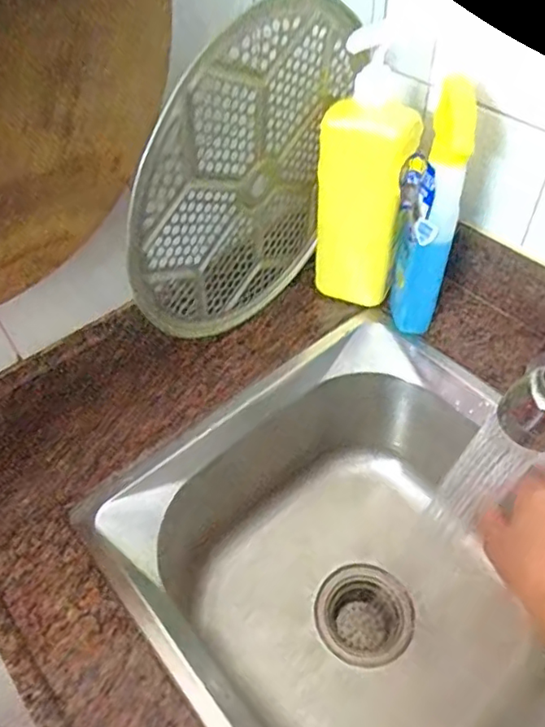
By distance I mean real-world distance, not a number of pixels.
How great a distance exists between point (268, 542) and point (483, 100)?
1.716 feet

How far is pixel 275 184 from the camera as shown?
56.6 centimetres

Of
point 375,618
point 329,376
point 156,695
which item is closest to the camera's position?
point 156,695

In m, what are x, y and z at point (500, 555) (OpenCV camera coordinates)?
(0.153, 0.128, 0.388)

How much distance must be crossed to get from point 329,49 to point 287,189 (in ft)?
0.43

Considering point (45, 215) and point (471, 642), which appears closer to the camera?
point (45, 215)

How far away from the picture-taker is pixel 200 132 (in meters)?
0.44

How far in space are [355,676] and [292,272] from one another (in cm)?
44.5

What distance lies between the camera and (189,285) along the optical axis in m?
0.55

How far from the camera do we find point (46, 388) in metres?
0.55

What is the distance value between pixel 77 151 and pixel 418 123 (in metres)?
0.31

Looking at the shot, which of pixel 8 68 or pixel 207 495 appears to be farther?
pixel 207 495

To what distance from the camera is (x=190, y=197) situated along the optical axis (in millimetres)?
479

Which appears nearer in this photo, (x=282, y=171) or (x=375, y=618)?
(x=282, y=171)

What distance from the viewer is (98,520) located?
1.681 feet

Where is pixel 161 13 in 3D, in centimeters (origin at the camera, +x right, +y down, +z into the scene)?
(-7.8, -24.6, 40.7)

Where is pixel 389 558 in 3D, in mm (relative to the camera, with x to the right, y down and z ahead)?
(140, 233, 692)

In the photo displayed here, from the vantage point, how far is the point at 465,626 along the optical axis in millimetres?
647

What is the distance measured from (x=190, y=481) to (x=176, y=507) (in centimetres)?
2.9

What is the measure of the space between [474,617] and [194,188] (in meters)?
0.55

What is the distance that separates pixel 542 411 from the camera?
31.9 cm

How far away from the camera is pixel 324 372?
62.5 cm

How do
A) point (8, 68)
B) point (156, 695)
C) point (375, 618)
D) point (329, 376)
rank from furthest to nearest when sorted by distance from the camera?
point (375, 618), point (329, 376), point (156, 695), point (8, 68)
